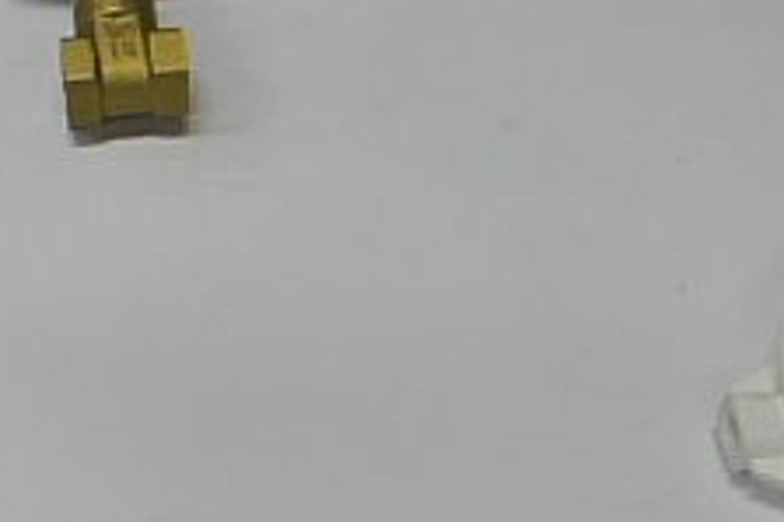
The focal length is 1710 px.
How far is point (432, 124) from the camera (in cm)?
47.3
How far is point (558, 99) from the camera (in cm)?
47.8
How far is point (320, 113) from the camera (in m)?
0.476
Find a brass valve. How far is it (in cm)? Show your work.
Position in the image: (124, 68)
Endpoints: (60, 43), (164, 28)
Size in the image = √((164 − 60)² + (43 − 28)²) = 105 px
True size ≈ 2.8 cm
Depth = focal length × true size ÷ size in the image = 1710 × 2.8 ÷ 105 = 45.6 cm
